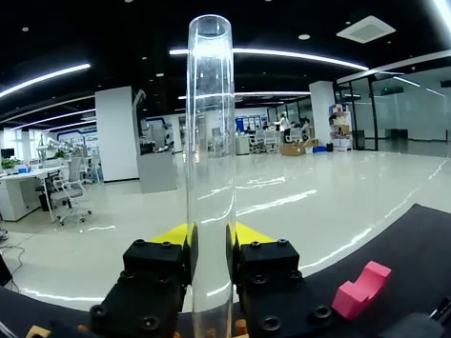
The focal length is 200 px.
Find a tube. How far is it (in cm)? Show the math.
Pixel: (212, 209)
Edges: (188, 193), (235, 193)
Size in the image = 235 - 188 = 47 px
True size ≈ 2.0 cm
Depth = focal length * true size / size in the image = 200 * 2.0 / 47 = 8.5 cm
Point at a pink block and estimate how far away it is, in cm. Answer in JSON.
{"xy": [351, 300], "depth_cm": 14.3}
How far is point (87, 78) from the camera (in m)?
3.785
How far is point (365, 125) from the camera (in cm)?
468.5
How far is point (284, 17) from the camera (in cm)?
294.3
